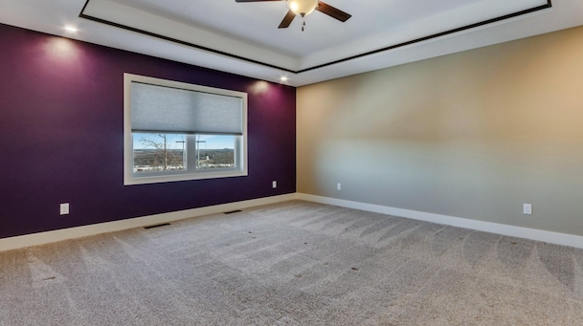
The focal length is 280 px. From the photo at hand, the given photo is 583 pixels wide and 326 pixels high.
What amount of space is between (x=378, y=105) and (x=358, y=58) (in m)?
0.93

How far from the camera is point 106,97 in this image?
11.9ft

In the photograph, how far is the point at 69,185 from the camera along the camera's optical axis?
3.40 meters

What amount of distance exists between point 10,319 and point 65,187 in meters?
1.97

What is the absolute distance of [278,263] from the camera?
2.69 m

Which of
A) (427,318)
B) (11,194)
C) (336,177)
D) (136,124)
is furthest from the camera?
(336,177)

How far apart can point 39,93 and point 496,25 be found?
5.18 meters

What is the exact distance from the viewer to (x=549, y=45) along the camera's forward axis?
3.18 meters

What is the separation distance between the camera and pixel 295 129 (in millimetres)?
6058

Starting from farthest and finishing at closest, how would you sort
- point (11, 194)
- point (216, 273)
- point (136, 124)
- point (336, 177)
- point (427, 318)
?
point (336, 177) → point (136, 124) → point (11, 194) → point (216, 273) → point (427, 318)

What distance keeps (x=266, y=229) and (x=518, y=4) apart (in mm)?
3816

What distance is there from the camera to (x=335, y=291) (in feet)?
7.05

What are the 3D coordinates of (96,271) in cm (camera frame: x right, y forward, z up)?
(-174, 249, -98)

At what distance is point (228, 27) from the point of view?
12.3 feet

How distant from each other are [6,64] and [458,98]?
5491 millimetres

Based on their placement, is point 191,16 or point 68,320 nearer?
point 68,320

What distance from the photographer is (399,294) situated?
82.2 inches

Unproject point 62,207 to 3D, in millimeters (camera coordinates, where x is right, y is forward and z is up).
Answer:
(-2750, 3361, -542)

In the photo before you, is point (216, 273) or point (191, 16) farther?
point (191, 16)

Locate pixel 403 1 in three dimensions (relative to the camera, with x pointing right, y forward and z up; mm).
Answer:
(1247, 3061, 1799)

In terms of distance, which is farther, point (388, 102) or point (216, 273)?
point (388, 102)

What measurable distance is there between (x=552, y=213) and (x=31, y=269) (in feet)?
18.0

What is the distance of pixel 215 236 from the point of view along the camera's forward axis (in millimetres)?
3496
